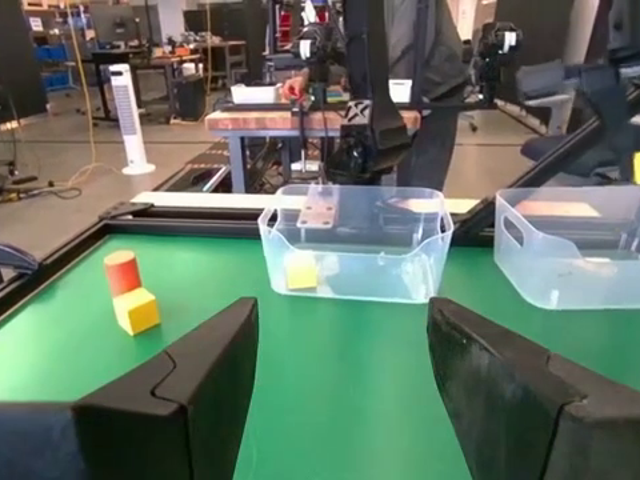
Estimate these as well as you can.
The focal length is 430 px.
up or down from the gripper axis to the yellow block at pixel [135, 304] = down
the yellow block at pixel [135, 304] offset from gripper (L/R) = 6.8 inches left
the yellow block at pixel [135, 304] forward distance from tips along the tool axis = 10.2 inches
